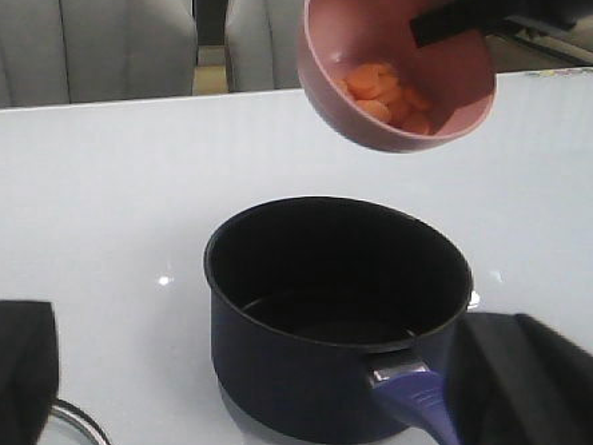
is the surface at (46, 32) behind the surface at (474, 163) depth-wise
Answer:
yes
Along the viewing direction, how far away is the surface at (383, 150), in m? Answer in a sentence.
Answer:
The surface at (383, 150) has a depth from the camera of 0.399 m.
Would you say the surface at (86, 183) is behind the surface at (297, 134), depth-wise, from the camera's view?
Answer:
no
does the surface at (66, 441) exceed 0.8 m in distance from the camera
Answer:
no
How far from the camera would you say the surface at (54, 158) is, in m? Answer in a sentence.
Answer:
As far as I can tell, the surface at (54, 158) is 0.723 m from the camera.
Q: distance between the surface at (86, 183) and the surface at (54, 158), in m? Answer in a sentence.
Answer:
The segment joining the surface at (86, 183) and the surface at (54, 158) has a length of 0.074 m.
